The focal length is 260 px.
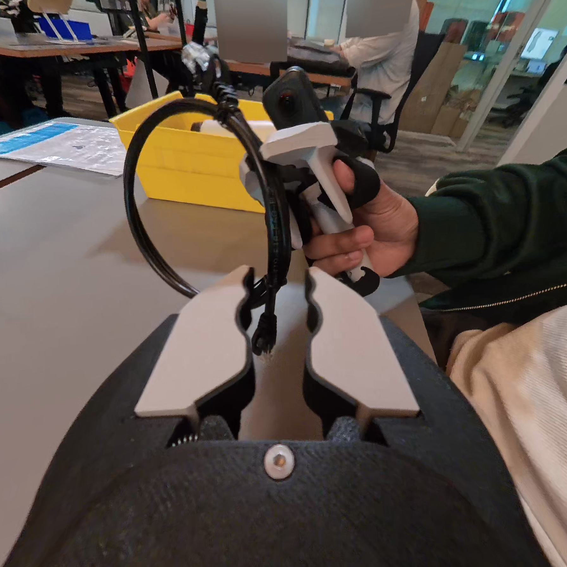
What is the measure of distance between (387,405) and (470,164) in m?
3.865

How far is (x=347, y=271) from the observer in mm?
225

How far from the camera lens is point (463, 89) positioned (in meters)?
3.436

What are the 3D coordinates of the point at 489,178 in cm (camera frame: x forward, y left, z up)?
(28.0, -22.4, 11.4)

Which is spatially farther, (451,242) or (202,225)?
(202,225)

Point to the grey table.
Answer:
(61, 279)

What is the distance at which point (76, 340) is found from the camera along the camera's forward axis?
0.214 m

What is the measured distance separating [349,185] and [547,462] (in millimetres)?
239

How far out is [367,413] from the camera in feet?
0.203

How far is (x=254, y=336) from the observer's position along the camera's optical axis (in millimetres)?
158

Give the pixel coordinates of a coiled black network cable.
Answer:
[276, 227]

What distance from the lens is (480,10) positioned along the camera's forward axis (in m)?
4.261

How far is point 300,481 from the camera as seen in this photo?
47mm

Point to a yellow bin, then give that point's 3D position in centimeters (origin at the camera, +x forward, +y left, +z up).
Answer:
(190, 167), at (34.1, 12.3, 15.2)

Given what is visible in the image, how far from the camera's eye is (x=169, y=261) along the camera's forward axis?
29.3cm

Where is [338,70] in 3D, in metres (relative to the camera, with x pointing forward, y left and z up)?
(1.398, -0.298, 1.146)

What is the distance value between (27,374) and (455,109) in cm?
480.2

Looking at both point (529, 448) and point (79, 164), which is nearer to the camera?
point (529, 448)

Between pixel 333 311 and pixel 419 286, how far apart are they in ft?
4.424

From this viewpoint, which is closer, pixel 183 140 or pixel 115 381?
pixel 115 381
